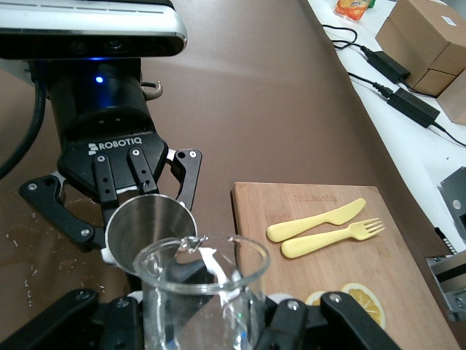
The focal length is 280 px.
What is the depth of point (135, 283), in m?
0.180
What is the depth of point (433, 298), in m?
0.355
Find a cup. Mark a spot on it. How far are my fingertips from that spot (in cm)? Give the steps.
Where the fingertips would meet: at (216, 278), depth ≈ 16.4 cm
Cup: at (204, 298), depth ≈ 11.0 cm
Forward = object depth − fingertip depth = 11.0 − 16.4 = -5.4 cm
Right of the fingertips ≈ -0.1 cm
Down from the fingertips ≈ -1.2 cm
Total distance = √(forward² + right² + down²) = √((-5.4)² + (-0.1)² + (-1.2)²) = 5.5 cm
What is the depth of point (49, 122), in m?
0.398
